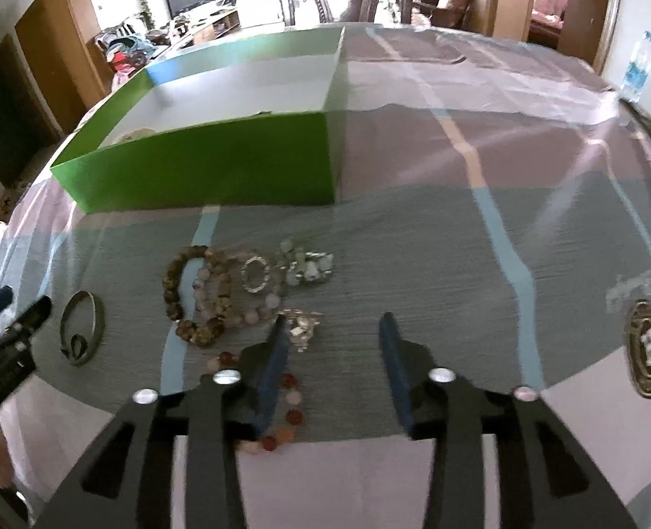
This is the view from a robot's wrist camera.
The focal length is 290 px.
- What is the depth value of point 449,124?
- 9.4 inches
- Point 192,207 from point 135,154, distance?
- 2.6 inches
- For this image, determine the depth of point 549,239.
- 6.5 inches
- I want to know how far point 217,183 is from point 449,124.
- 8.5 inches
